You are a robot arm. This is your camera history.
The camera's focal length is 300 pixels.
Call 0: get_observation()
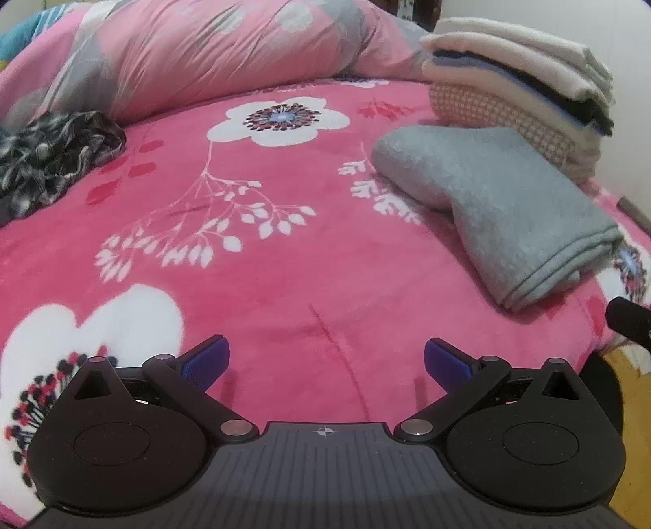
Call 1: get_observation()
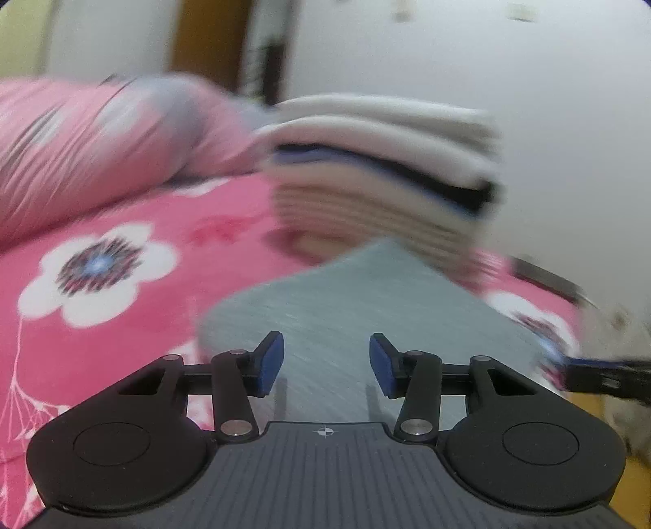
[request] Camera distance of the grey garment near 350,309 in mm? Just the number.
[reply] 239
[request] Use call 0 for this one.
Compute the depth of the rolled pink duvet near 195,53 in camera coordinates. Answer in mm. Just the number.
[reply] 456
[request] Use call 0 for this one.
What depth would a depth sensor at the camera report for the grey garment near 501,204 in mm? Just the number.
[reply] 209
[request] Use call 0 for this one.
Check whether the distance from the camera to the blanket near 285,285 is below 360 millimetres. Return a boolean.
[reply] True
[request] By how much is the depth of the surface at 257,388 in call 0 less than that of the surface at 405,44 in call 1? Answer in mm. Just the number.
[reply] 993
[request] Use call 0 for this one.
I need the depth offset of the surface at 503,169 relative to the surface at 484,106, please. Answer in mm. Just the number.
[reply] -125
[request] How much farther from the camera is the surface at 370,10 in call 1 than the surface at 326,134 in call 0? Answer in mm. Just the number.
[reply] 742
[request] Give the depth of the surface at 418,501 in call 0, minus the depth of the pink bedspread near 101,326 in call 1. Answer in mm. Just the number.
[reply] -203
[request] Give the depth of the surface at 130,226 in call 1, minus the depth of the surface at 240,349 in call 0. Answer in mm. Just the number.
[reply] 263
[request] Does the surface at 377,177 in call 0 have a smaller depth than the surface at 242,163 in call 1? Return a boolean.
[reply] True
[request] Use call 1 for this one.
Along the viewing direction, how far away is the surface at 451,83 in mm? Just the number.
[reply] 1100
